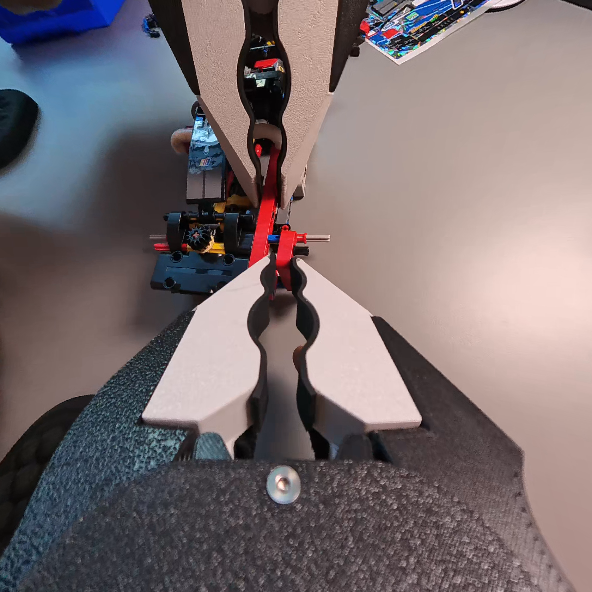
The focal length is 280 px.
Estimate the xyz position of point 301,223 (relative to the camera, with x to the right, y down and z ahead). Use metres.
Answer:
(0.003, -0.056, 0.212)

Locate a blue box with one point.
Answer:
[64,10]

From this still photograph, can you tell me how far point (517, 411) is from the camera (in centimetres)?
15.3

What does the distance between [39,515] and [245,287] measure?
2.99 inches

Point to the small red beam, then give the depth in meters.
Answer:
(287, 246), 0.151 meters

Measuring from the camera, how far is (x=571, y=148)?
0.644 ft

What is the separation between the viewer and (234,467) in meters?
0.053

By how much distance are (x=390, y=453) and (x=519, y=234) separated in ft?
0.609

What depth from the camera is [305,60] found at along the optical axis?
0.400 feet

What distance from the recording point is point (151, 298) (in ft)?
0.691

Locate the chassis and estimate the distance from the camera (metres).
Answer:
[200,240], 0.154 metres

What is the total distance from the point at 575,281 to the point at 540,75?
0.564 ft

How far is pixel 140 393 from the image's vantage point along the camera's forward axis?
6.8 cm

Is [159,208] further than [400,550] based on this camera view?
Yes

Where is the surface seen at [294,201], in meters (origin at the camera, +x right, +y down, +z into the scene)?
(-0.003, -0.075, 0.219)

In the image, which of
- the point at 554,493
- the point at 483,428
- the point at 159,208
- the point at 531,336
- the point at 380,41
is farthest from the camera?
the point at 380,41

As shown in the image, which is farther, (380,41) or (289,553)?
(380,41)

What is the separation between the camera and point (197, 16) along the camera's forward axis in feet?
0.360

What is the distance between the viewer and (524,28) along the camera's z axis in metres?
0.240

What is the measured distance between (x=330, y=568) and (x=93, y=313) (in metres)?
0.238
